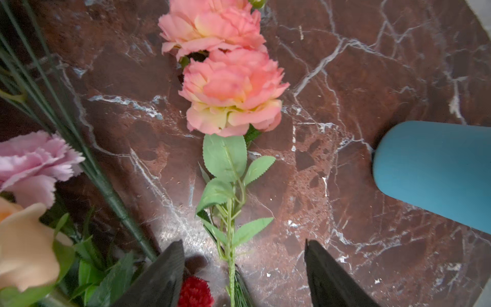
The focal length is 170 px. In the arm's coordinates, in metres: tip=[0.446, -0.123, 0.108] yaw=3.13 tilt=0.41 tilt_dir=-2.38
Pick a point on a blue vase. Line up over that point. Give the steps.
Blue vase: at (430, 172)
Where the gripper would land: (226, 204)
Offset right in the picture ≈ 0.208 m
Offset up in the picture ≈ 0.014 m
Picture right, in the arm's axes = (cos(yaw), sin(yaw)) = (cos(3.13), sin(3.13)) = (-1.000, 0.012)
Picture up, in the arm's axes = (-sin(yaw), cos(yaw)) = (-0.012, -1.000)
Move = offset right × picture right + offset up × picture up = 0.208 × (-1.000, 0.012) + 0.014 × (-0.012, -1.000) = (-0.208, -0.012) m
New position = tip + move = (0.446, -0.123) + (-0.208, -0.012) = (0.238, -0.135) m
Distance to move = √((-0.208)² + (-0.012)²) = 0.208 m
Lined up to begin with (within 0.02 m)? 0.208 ≥ 0.02, so no
